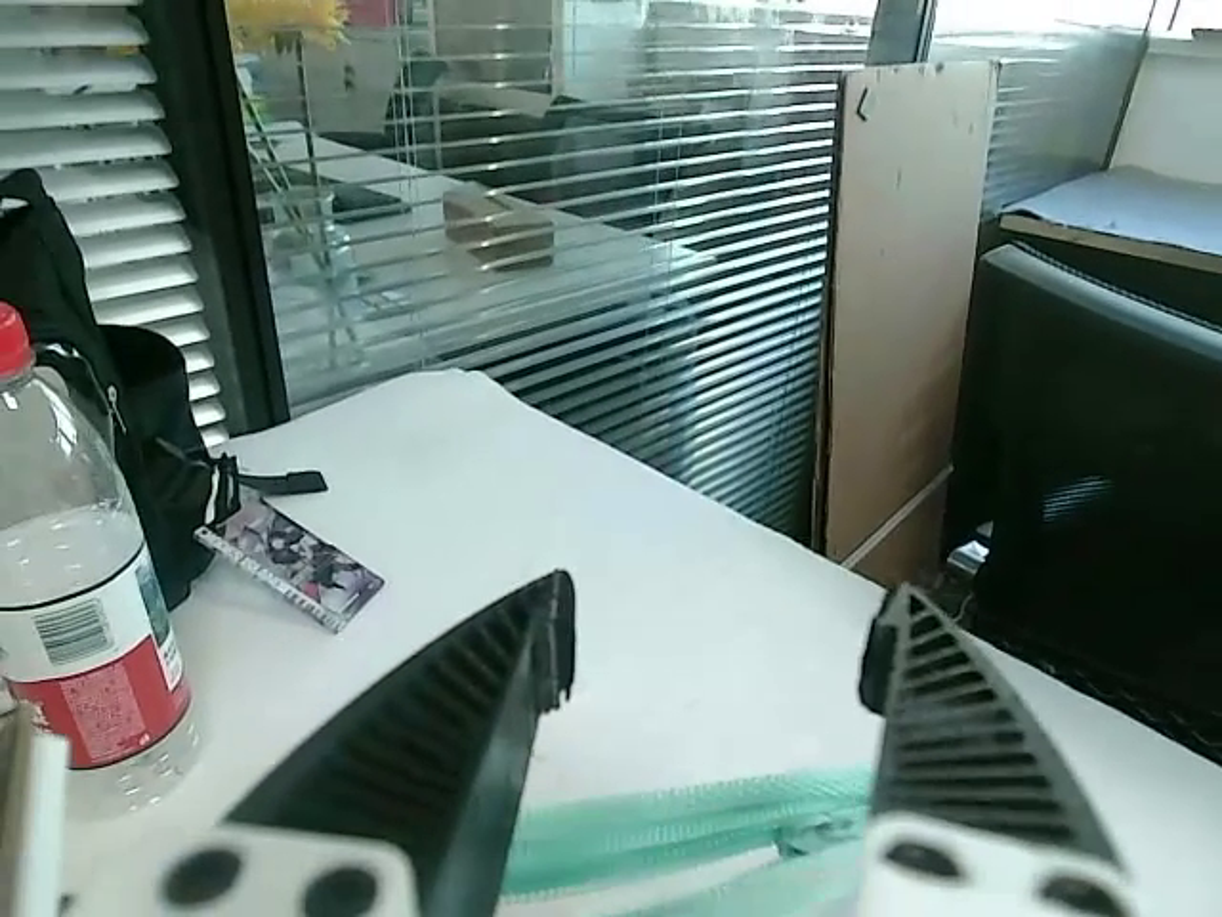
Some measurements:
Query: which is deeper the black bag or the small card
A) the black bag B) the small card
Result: B
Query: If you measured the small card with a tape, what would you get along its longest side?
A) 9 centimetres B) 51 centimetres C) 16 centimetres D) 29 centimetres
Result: A
